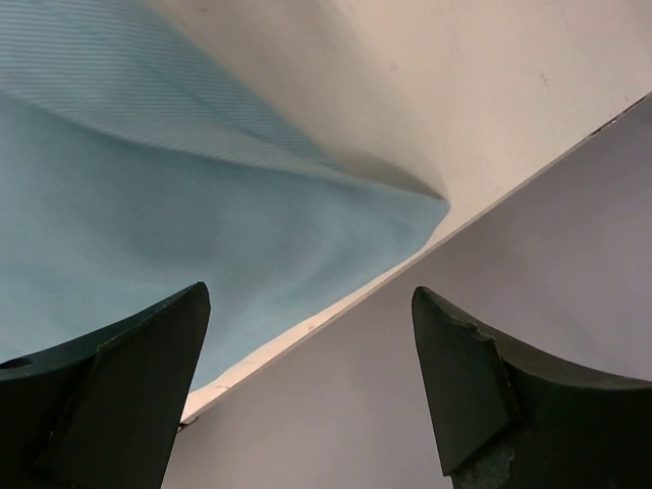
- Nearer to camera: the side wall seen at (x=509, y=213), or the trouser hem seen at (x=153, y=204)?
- The trouser hem
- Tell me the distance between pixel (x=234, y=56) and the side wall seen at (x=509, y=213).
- 0.177 m
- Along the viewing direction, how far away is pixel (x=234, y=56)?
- 0.147 m
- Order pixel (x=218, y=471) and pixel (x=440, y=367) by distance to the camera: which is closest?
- Pixel (x=440, y=367)
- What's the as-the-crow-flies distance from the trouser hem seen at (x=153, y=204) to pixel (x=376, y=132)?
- 0.106 m
